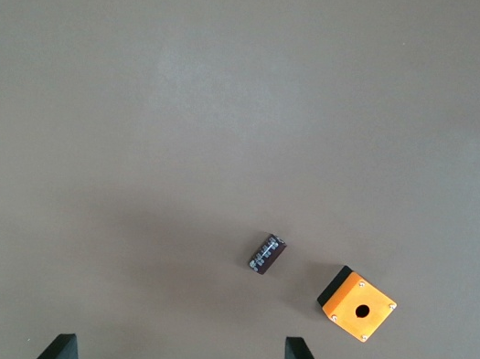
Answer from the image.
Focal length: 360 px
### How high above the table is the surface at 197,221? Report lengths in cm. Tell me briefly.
It's 0.0 centimeters up.

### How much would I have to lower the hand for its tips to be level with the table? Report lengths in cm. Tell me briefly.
I'd estimate 40.9 centimeters.

